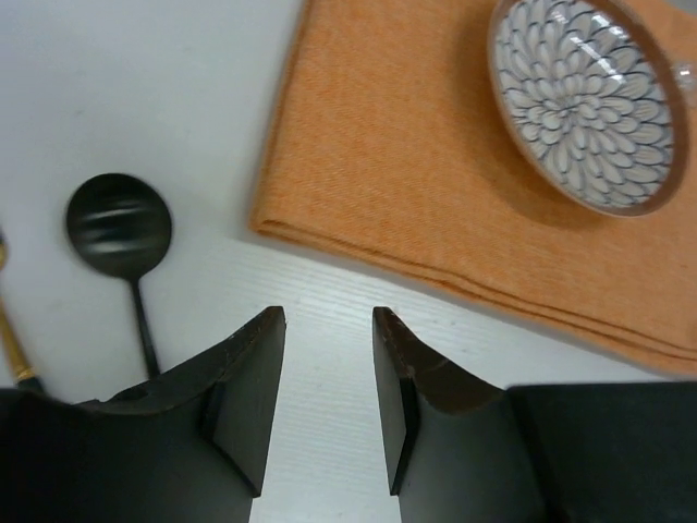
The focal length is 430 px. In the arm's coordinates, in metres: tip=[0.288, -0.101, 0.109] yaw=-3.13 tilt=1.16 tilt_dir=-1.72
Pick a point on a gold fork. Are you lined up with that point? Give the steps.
Gold fork: pixel (13, 345)
Spot straight below the gripper: (280, 337)
Error right in the picture ≈ -0.126 m
Error up in the picture ≈ -0.008 m
Picture right, in the arm's axes = (cos(yaw), sin(yaw)) = (cos(-3.13), sin(-3.13)) = (-1.000, -0.012)
Picture up, in the arm's axes = (-sin(yaw), cos(yaw)) = (0.012, -1.000)
Move = error right × picture right + error up × picture up = -0.126 × (-1.000, -0.012) + (-0.008) × (0.012, -1.000) = (0.126, 0.010) m
Goal = tip + move = (0.288, -0.101) + (0.126, 0.010) = (0.414, -0.091) m
Distance to move = √(0.126² + 0.010²) = 0.126 m
Lined up (within 0.02 m)? 0.126 ≥ 0.02, so no
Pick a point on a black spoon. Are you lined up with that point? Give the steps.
Black spoon: pixel (117, 217)
Spot straight below the gripper: (280, 337)
Error right in the picture ≈ -0.086 m
Error up in the picture ≈ 0.054 m
Picture right, in the arm's axes = (cos(yaw), sin(yaw)) = (cos(-3.13), sin(-3.13)) = (-1.000, -0.012)
Picture up, in the arm's axes = (-sin(yaw), cos(yaw)) = (0.012, -1.000)
Move = error right × picture right + error up × picture up = -0.086 × (-1.000, -0.012) + 0.054 × (0.012, -1.000) = (0.087, -0.053) m
Goal = tip + move = (0.288, -0.101) + (0.087, -0.053) = (0.375, -0.154) m
Distance to move = √(0.087² + (-0.053)²) = 0.102 m
Lined up (within 0.02 m)? 0.102 ≥ 0.02, so no
